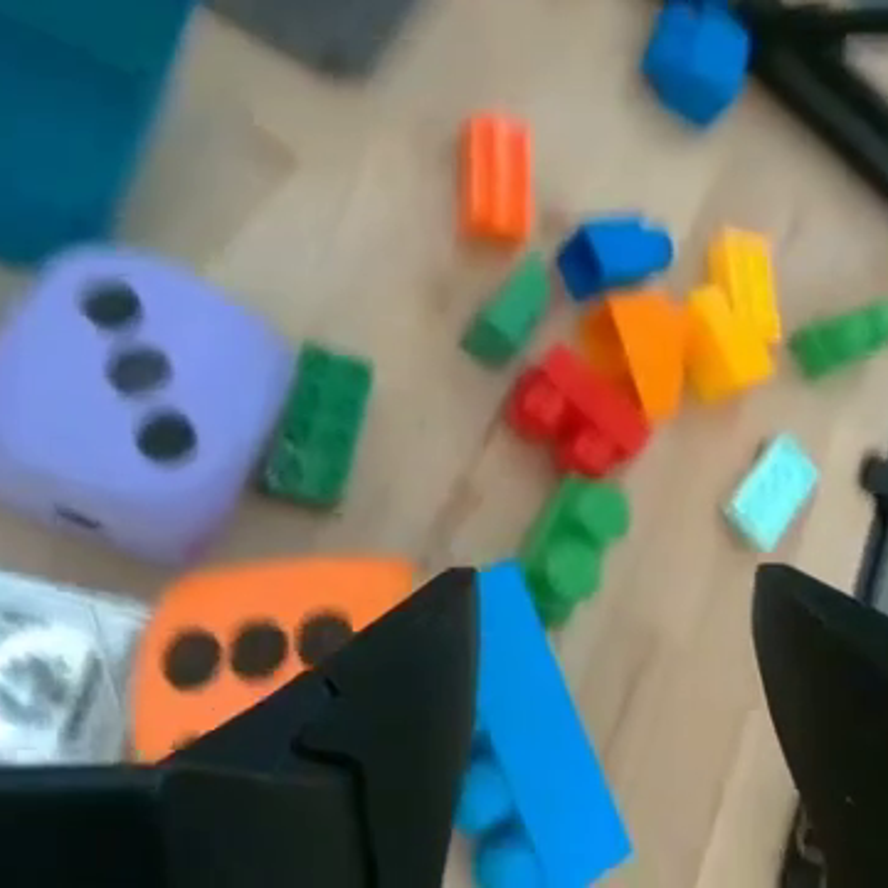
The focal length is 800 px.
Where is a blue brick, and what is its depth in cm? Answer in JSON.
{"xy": [696, 53], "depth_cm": 47.8}
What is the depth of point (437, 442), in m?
0.362
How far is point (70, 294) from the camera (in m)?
0.236
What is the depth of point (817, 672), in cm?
8.5
